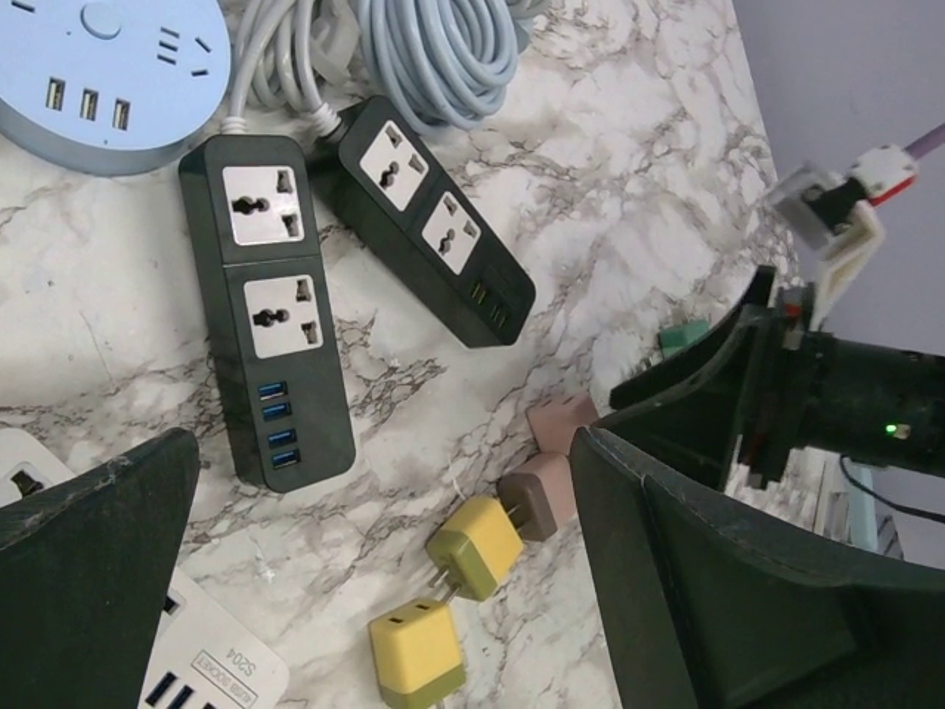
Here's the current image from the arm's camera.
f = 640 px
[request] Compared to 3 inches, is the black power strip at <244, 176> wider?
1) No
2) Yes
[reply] 1
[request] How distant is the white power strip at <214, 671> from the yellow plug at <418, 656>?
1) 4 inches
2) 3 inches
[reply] 1
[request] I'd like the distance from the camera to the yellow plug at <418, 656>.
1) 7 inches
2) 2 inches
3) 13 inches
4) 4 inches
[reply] 3
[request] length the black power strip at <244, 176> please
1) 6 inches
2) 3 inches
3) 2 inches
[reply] 1
